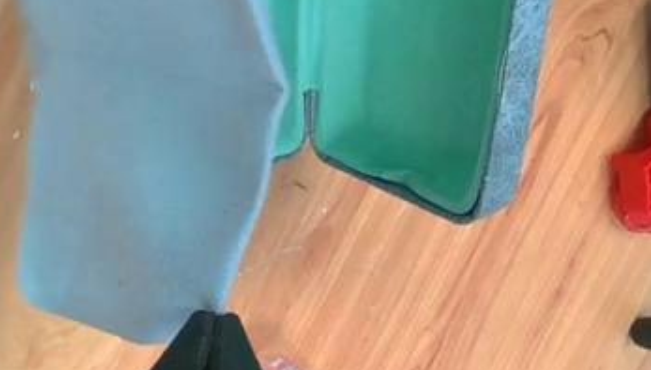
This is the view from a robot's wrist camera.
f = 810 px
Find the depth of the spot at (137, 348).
The camera is 260 mm from the spot at (137, 348).

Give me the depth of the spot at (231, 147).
Depth: 142 mm.

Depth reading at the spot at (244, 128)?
Roughly 141 mm.

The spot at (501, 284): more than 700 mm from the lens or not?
no

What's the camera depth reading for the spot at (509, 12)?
Estimated at 187 mm.

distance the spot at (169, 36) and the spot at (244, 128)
Estimated: 20 mm.

